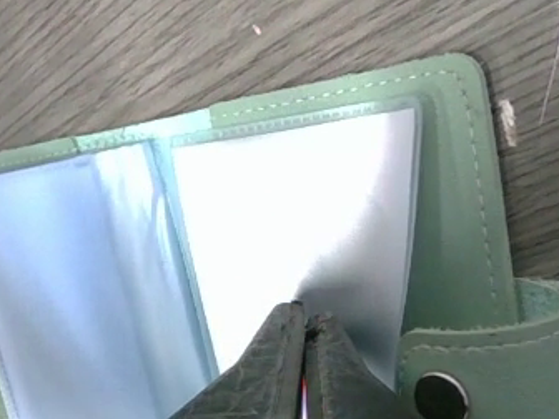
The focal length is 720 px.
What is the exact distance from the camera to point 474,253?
12.7 cm

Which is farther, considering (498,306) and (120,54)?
(120,54)

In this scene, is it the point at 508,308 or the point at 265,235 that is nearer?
the point at 508,308

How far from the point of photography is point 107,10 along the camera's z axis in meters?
0.168

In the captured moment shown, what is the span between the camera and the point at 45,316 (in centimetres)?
19.4

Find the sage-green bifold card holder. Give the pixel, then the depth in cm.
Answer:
[107, 273], 17.9 cm

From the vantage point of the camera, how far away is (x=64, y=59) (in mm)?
179

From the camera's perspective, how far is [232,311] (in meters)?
0.159

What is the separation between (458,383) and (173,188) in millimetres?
77

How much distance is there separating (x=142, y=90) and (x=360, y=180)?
0.196ft

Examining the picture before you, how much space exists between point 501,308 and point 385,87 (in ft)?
0.150

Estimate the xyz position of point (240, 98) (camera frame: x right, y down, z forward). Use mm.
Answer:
(-8, -23, 152)

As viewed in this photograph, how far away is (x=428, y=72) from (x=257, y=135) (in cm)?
3.9

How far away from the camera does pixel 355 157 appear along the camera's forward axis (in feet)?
0.449

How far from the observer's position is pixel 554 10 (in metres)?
0.116

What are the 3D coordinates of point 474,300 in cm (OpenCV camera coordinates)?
(3.6, 1.6, 12.8)

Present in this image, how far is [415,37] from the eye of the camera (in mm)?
129

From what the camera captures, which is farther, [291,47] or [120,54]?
[120,54]
